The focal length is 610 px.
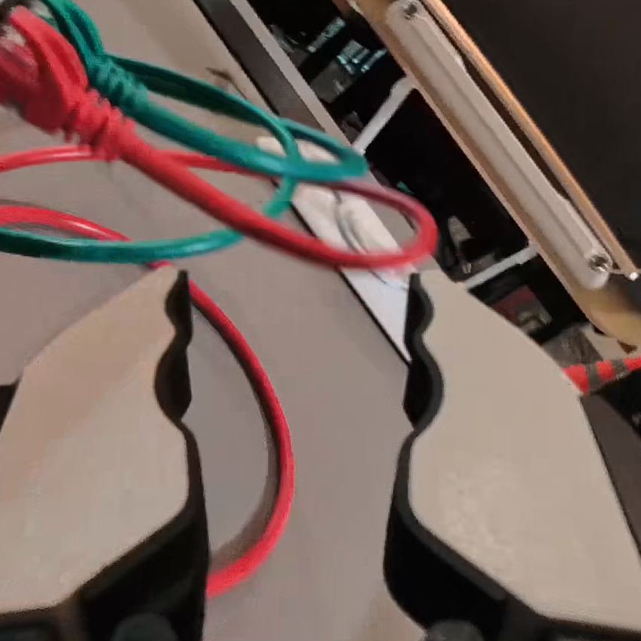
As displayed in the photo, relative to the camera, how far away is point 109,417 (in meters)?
0.086

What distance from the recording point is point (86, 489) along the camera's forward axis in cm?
7.5

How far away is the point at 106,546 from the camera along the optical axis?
6.9 cm

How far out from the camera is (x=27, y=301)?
201 mm

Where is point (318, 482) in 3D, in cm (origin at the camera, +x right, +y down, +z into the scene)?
(-0.2, 7.2, 27.2)

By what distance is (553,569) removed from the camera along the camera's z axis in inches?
2.73

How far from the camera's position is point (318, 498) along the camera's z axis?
26.6cm

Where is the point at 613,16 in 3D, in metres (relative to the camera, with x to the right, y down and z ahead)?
(0.179, -0.187, 0.378)

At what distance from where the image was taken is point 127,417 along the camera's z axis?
0.086m

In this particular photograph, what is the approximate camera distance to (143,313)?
10.9 cm

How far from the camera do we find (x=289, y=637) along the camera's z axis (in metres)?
0.209
